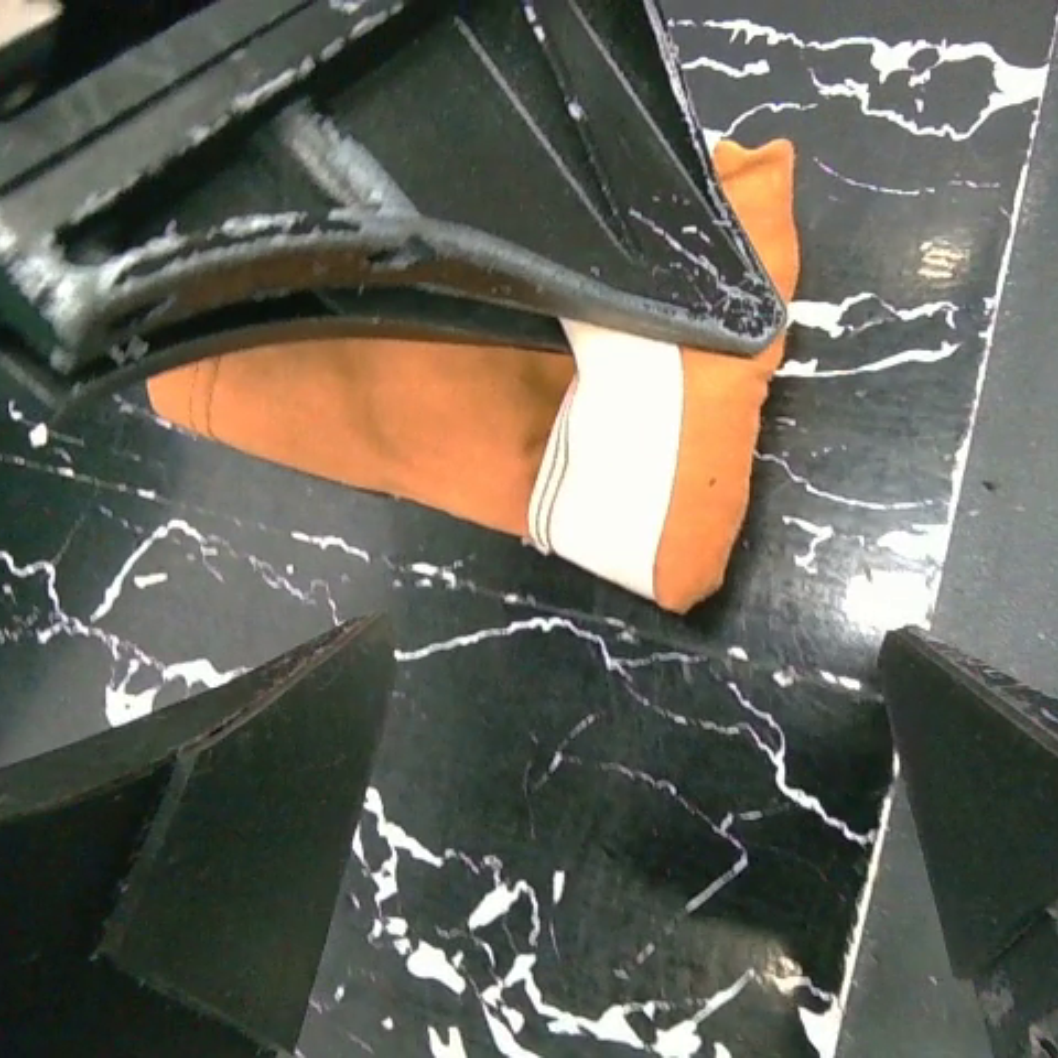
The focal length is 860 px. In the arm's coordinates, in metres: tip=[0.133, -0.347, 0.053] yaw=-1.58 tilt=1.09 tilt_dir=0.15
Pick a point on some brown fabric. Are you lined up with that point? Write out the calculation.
Brown fabric: pixel (430, 424)
Spot straight below the gripper: (691, 662)
Gap right in the picture ~ -0.056 m
Gap up in the picture ~ 0.052 m
Picture right, in the arm's axes = (cos(yaw), sin(yaw)) = (cos(-1.58), sin(-1.58)) = (-0.009, -1.000)
Picture up, in the arm's axes = (-sin(yaw), cos(yaw)) = (1.000, -0.009)
Move = gap right * picture right + gap up * picture up = -0.056 * (-0.009, -1.000) + 0.052 * (1.000, -0.009) = (0.053, 0.056) m
Target = tip + move = (0.133, -0.347) + (0.053, 0.056) = (0.186, -0.291) m
Length of the move = sqrt(0.053**2 + 0.056**2) = 0.077 m
Lined up (within 0.02 m)? 0.077 >= 0.02, so no
